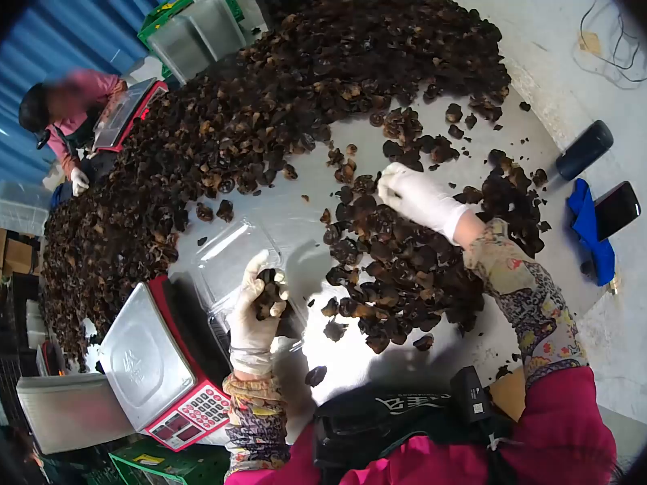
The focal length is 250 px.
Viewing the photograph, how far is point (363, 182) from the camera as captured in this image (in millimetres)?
430

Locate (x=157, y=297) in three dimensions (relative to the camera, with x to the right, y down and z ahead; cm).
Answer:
(-31.4, 10.2, 38.6)

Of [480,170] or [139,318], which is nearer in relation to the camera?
[139,318]

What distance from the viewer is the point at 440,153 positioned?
16.14 inches

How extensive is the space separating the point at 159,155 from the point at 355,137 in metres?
0.493

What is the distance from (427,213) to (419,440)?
0.274 metres

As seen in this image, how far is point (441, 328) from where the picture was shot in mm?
363

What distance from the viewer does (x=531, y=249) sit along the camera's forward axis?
33.7 centimetres

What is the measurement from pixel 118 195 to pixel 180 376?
508mm

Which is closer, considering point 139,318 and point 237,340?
point 237,340

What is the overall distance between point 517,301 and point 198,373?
0.480 meters

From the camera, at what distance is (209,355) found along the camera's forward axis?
1.461ft

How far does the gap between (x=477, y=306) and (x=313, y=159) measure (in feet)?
1.344

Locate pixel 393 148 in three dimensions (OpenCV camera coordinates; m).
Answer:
(0.134, -0.180, 0.438)

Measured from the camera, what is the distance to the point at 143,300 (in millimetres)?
365

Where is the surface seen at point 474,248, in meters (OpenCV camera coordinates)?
(0.181, 0.006, 0.258)

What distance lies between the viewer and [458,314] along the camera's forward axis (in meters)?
0.342

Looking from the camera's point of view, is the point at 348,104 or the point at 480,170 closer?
the point at 480,170

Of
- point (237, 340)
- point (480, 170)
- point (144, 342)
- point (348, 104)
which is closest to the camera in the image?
point (237, 340)

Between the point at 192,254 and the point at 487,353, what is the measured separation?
1.996ft

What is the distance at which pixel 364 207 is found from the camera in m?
0.424

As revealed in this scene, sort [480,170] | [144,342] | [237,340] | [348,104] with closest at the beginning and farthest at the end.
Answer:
[237,340], [144,342], [480,170], [348,104]

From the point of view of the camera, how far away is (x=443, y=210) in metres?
0.283
